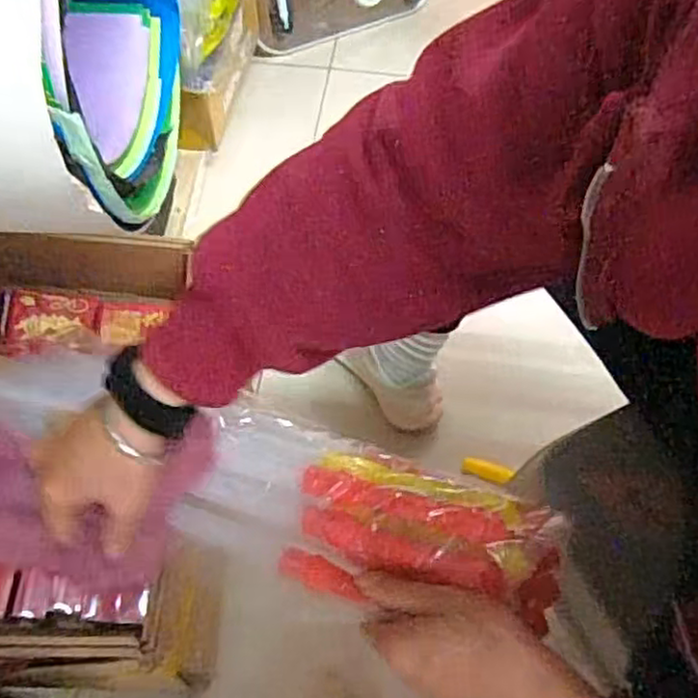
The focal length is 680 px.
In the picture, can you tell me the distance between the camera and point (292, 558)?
46.8cm

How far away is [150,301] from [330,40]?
0.891m

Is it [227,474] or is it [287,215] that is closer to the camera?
[287,215]

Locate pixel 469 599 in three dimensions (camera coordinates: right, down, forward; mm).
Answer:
(70, 147, 400)

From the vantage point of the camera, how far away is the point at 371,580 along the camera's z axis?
0.431 m

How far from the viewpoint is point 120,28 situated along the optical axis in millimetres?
458

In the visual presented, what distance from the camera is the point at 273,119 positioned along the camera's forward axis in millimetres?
1220

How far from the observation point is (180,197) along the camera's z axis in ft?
3.817

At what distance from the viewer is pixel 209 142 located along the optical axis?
1.152 metres

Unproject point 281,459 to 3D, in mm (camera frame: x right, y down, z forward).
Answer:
(-48, 79, 489)

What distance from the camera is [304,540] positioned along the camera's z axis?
46.8 cm

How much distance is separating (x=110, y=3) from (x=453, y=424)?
682 mm

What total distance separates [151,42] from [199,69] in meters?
0.652

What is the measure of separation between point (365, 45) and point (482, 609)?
4.312 feet

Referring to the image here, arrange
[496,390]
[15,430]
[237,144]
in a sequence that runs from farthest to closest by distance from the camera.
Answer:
[237,144], [496,390], [15,430]

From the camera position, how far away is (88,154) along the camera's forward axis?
324 mm

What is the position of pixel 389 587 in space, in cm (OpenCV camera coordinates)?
(2.5, 14.8, 42.4)

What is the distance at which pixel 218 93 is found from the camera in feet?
3.587

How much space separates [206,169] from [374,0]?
1.818 feet

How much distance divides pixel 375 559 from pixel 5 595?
32.4cm

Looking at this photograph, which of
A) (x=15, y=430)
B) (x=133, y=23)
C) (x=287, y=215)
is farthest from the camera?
(x=15, y=430)

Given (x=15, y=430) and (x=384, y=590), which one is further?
(x=15, y=430)

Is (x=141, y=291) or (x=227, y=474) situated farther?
(x=141, y=291)
